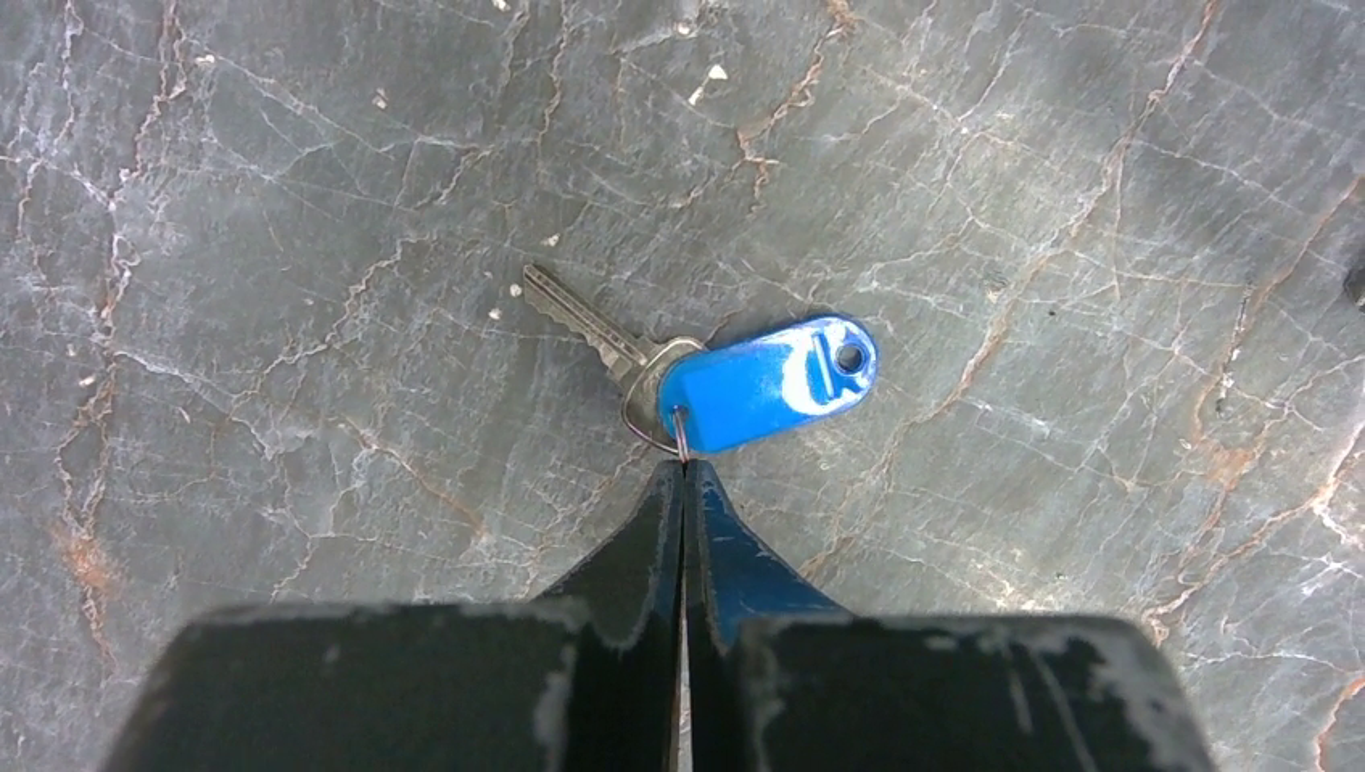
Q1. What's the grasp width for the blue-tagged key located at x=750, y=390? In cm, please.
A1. 2.2 centimetres

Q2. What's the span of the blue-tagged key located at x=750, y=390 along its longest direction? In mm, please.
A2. 50 millimetres

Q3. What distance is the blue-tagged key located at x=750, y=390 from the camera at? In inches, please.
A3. 5.9 inches

